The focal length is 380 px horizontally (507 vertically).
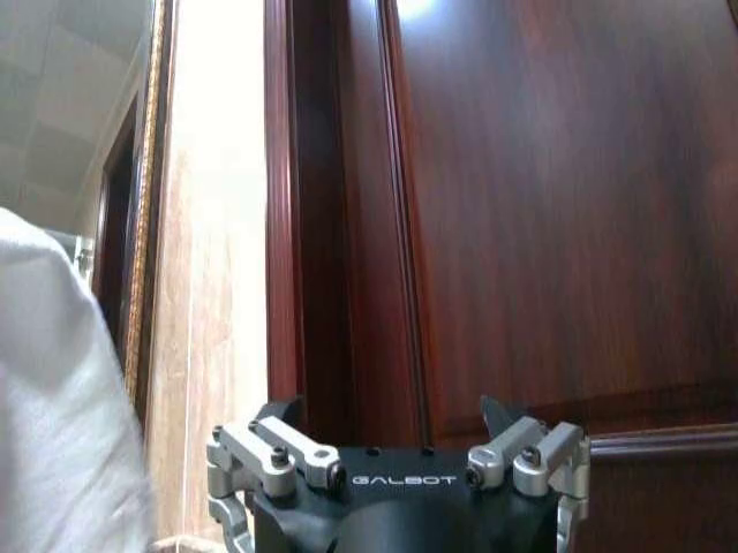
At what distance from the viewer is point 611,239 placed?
13.93 inches

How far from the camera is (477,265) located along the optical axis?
0.449 m

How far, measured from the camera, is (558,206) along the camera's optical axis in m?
0.394

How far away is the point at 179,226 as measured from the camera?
0.903m

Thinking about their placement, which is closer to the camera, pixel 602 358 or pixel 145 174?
pixel 602 358

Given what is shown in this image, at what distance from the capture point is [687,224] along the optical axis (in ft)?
1.034

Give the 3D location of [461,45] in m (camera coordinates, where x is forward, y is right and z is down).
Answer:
(0.511, 0.121, -0.239)

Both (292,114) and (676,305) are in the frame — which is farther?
(292,114)

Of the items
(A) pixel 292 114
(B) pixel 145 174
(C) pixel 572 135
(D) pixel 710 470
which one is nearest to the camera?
(D) pixel 710 470

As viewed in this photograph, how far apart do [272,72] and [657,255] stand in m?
0.601

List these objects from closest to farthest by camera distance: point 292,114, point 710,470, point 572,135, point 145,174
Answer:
point 710,470 < point 572,135 < point 292,114 < point 145,174

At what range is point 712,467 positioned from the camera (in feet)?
0.918

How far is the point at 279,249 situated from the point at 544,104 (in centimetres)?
38.2

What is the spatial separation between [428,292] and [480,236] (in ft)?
0.281

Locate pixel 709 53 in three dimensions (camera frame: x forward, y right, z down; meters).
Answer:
(0.321, 0.287, -0.144)

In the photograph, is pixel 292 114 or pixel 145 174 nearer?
pixel 292 114

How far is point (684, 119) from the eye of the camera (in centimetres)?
32.7

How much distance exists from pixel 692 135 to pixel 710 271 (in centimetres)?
9.0

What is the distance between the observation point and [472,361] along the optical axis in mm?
435

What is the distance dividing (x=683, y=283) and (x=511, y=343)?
152 mm

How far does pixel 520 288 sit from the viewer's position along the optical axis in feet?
1.342

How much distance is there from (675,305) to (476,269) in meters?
0.190

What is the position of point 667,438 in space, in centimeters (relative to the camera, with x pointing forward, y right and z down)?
(29.9, 23.6, 9.6)
